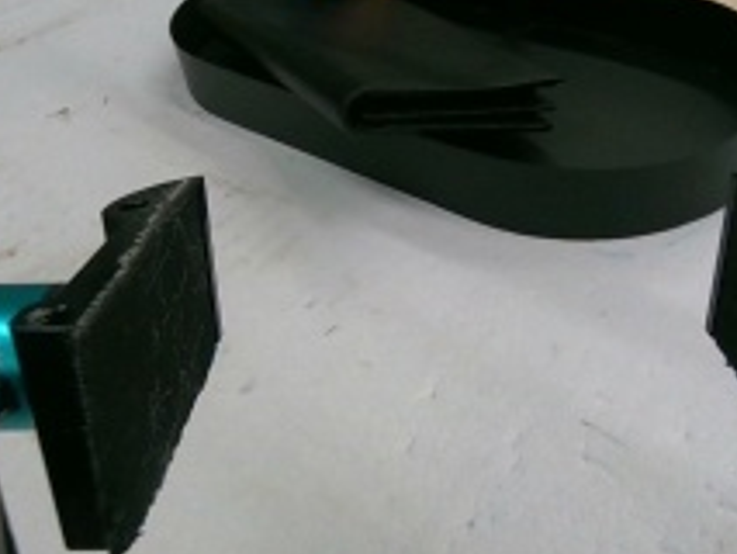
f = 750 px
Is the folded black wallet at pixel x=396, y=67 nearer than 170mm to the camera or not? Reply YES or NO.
NO.
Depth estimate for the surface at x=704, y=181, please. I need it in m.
Approximately 0.245m.
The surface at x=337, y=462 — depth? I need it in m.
The surface at x=337, y=462 sits about 0.205m away.
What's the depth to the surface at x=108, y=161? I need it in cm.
The surface at x=108, y=161 sits about 34.0cm away.
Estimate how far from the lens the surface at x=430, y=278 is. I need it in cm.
25.4cm or so.
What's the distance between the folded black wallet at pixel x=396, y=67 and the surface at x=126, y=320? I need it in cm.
21.9cm
